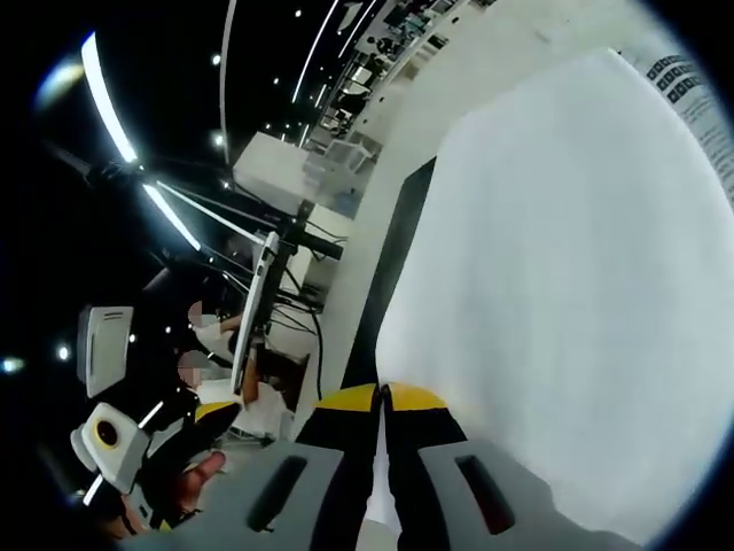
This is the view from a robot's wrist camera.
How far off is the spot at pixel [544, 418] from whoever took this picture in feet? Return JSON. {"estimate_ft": 0.2}
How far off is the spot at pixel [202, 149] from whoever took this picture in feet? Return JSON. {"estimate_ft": 8.7}
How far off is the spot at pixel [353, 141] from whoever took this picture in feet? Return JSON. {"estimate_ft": 8.7}
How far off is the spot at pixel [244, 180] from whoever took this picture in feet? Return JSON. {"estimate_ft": 12.1}
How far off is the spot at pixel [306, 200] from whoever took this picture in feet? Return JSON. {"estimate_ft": 12.6}
